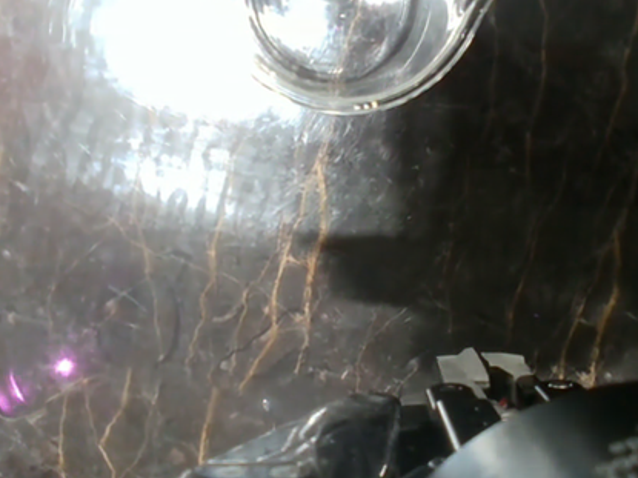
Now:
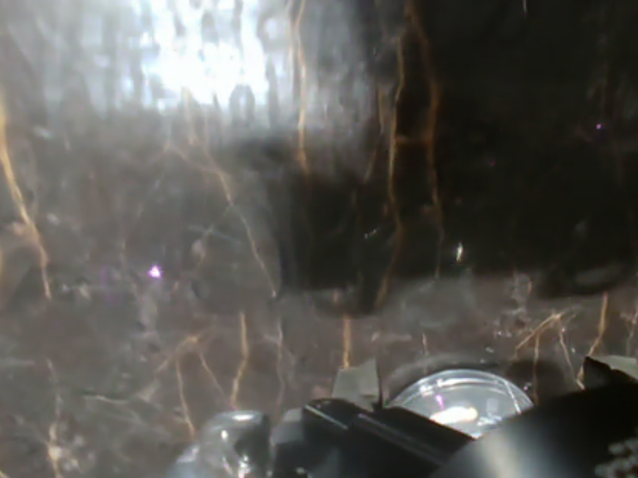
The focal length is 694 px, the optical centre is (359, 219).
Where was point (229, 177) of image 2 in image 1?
[152, 255]
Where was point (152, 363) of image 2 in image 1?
[46, 393]
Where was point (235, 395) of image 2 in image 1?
[105, 439]
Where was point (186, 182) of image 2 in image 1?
[118, 250]
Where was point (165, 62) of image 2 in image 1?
[129, 158]
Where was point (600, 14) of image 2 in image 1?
[453, 205]
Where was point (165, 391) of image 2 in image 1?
[48, 420]
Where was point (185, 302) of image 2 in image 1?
[87, 347]
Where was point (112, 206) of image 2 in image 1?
[55, 255]
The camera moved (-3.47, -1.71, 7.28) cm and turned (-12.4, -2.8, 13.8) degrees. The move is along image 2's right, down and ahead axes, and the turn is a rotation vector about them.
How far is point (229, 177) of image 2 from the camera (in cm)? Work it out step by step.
Same point in image 1: (152, 255)
Lens distortion: small
With the camera's turn undone = (152, 255) rotated by (12.4, 2.8, -13.8) degrees = (184, 150)
Shift in x = 184 - 229 = -45 px
Pixels from centre = 184 - 359 = -175 px
Depth = (focal length * move right - pixels from centre * move ahead) / shift = (694 * (-3.47) - (-175) * 7.28) / (-45) = (-2408.18 - (-1274)) / (-45) = -1134.18 / (-45) = 25.2 cm
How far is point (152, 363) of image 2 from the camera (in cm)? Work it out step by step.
Same point in image 1: (46, 393)
Lens distortion: small
With the camera's turn undone = (46, 393) rotated by (12.4, 2.8, -13.8) degrees = (127, 300)
Shift in y = 300 - 363 = -63 px
Pixels from centre = 300 - 219 = 81 px
Depth = (focal length * move down - pixels from centre * move ahead) / shift = (694 * (-1.71) - 81 * 7.28) / (-63) = (-1186.74 - 589.68) / (-63) = -1776.42 / (-63) = 28.2 cm
